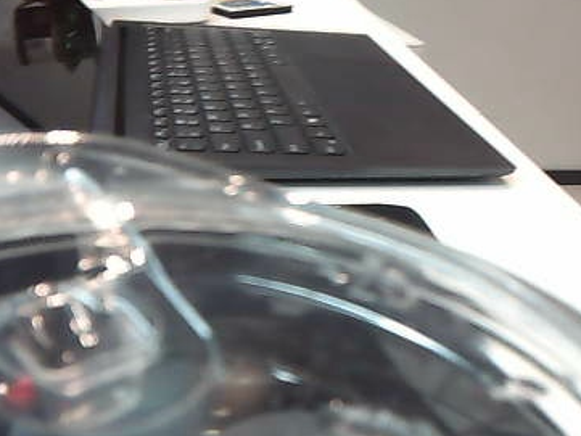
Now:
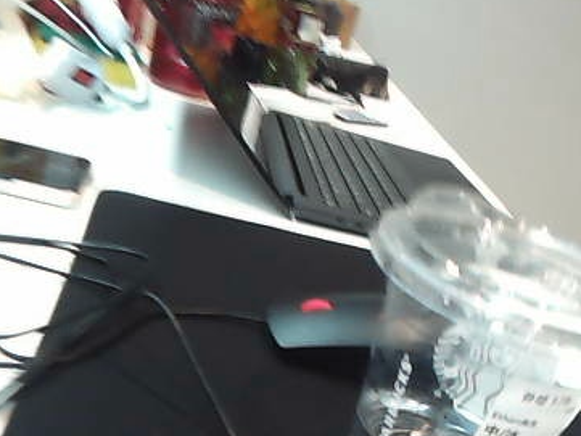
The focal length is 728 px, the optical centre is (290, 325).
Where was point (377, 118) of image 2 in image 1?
[278, 2]
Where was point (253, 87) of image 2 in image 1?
[90, 0]
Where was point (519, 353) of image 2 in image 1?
out of view
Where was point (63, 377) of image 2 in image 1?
out of view
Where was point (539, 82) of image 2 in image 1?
out of view
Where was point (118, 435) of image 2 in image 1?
out of view
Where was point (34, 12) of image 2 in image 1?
out of view
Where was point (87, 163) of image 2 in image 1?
out of view
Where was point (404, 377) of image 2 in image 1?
out of view
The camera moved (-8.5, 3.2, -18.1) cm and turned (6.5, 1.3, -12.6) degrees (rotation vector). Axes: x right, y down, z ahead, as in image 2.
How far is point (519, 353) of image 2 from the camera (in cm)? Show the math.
Match in image 1: out of view, so can't triangulate
Depth by eye ≈ 20.5 cm
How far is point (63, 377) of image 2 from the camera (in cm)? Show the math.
Match in image 1: out of view, so can't triangulate
Depth by eye ≈ 29.8 cm
